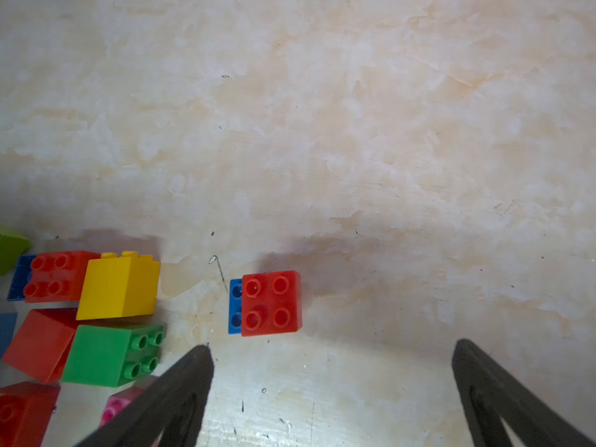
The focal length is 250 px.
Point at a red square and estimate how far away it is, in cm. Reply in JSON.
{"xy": [270, 302], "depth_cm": 14.4}
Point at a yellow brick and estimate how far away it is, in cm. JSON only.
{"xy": [117, 285], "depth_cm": 17.6}
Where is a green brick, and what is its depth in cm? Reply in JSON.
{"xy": [111, 356], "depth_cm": 16.3}
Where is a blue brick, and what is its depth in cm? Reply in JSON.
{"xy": [235, 306], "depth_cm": 16.2}
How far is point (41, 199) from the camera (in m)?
0.23
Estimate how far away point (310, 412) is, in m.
0.18
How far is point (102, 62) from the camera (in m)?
0.28
